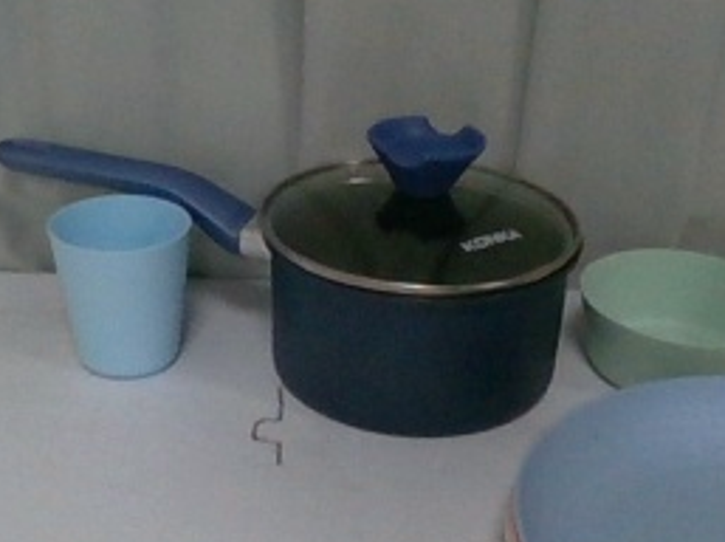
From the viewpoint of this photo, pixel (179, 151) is 66.6 centimetres away.
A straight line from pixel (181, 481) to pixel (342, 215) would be 16.1 centimetres long.
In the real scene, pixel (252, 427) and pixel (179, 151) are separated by 18.1 centimetres, point to point.
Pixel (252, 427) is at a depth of 58.1 centimetres.
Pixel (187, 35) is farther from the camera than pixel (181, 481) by 9.7 centimetres.
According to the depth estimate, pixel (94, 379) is 61.2 centimetres from the camera.
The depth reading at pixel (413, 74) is 64.5 centimetres.
